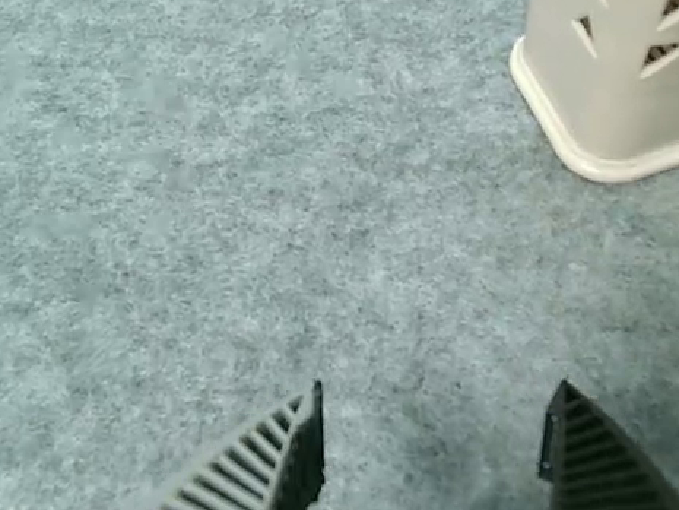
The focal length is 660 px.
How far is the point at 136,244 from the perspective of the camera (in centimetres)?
18.7

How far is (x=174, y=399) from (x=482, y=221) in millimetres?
93

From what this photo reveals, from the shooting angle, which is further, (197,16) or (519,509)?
(197,16)

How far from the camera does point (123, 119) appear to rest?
20.8cm

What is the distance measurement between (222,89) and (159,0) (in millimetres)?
47

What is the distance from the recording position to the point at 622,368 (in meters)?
0.161

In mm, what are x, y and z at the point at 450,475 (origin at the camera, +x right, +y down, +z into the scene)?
(26, 52, 155)

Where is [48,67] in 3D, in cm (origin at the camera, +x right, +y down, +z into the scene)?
(-9.3, -6.0, 22.1)

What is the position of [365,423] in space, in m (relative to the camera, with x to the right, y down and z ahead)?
(0.006, 0.041, 0.161)

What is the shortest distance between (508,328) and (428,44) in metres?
0.094

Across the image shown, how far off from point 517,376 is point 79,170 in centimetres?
13.9

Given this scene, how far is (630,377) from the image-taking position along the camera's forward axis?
16.0 cm

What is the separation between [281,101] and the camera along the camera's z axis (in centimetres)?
20.4

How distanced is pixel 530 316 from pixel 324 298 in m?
0.054

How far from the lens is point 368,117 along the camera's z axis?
198 millimetres

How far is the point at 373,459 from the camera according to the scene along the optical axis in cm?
15.8

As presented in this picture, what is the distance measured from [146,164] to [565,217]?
0.121 metres

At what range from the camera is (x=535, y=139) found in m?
0.188

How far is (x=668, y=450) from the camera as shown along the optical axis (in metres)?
0.153

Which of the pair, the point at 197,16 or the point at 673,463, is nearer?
the point at 673,463
